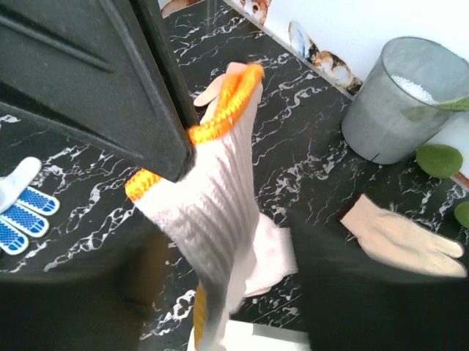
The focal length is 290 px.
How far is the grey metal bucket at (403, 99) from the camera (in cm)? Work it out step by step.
Actual span: about 14.0 cm
Opposite edges: (365, 80), (443, 124)
Apparent span = sqrt((443 - 365)^2 + (124 - 80)^2) = 90 px
Depth = focal length * actual span / apparent span = 290 * 14.0 / 90 = 45.1 cm
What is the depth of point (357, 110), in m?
0.517
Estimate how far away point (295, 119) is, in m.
0.575
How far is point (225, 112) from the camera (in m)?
0.092
